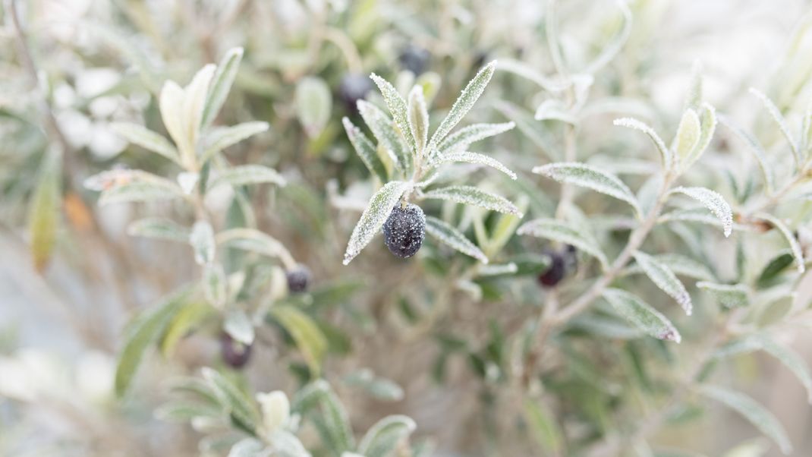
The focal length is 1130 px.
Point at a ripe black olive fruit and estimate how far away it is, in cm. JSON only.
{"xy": [404, 231], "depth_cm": 26.8}
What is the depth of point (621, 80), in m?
0.41
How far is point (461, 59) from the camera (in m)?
0.40
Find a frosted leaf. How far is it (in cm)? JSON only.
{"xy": [590, 179], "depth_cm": 29.8}
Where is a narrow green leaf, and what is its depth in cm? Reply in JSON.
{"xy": [45, 209], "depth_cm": 37.2}
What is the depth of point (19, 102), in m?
0.37
